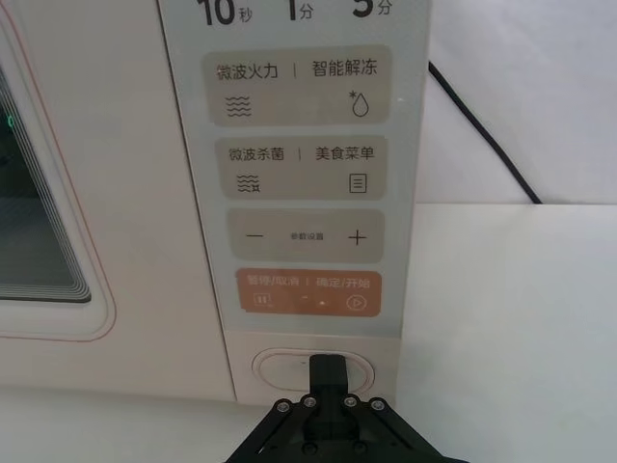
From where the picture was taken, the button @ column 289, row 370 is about 17.5 cm away.
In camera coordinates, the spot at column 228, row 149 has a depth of 12.7 cm.
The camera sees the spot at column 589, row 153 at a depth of 37.6 cm.
